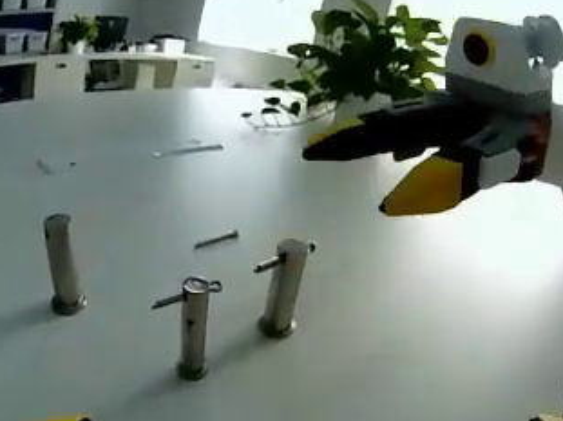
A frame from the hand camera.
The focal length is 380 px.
depth order the spot at x=93, y=22 vs the spot at x=277, y=262 - farther:
the spot at x=93, y=22
depth to the spot at x=525, y=351:
0.27 meters
larger camera distance the spot at x=225, y=82 or the spot at x=91, y=31:
the spot at x=225, y=82
straight-line distance the spot at x=247, y=38 to the spot at x=277, y=262:
3.86 meters
the spot at x=51, y=194 camera range:
0.37 meters
